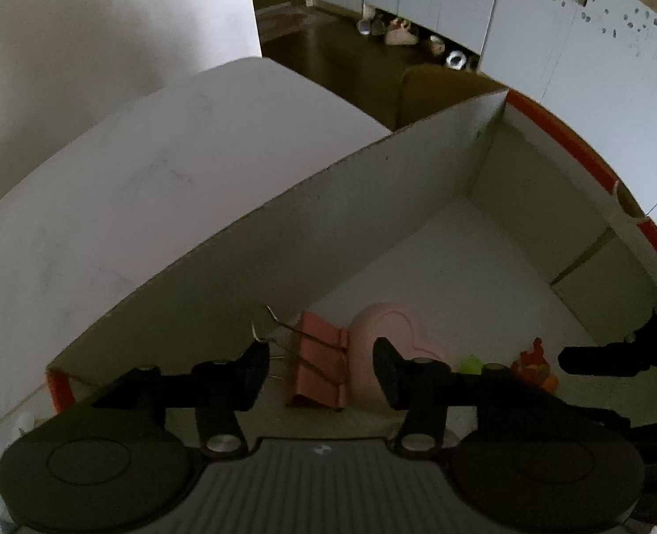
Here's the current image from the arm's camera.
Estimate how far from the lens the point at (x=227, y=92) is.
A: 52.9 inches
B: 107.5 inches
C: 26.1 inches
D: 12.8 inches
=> D
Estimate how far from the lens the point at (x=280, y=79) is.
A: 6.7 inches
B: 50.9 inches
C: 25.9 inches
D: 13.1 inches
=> D
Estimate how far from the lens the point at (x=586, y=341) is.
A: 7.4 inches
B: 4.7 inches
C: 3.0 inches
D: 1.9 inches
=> A
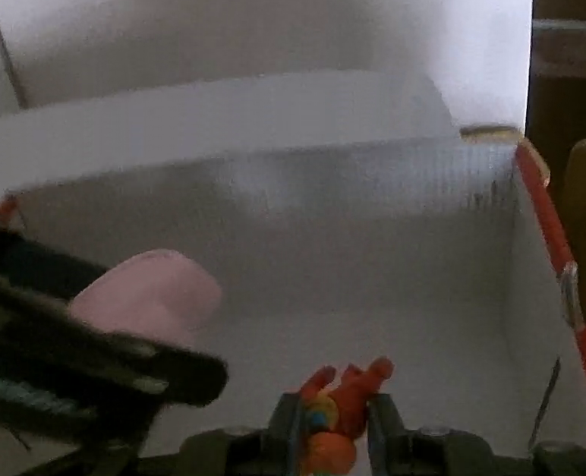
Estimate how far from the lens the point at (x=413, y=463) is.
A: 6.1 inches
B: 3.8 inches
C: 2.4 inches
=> B
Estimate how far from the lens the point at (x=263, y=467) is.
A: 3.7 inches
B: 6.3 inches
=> A
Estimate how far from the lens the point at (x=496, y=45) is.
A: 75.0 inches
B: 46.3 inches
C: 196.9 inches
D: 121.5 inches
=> B
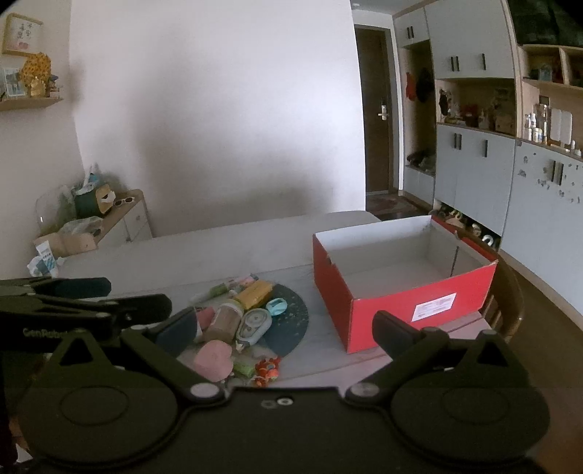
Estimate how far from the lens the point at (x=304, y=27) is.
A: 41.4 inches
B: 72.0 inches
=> A
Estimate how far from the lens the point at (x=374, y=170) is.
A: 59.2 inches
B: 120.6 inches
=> B
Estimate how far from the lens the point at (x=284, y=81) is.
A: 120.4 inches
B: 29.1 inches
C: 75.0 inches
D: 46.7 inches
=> D
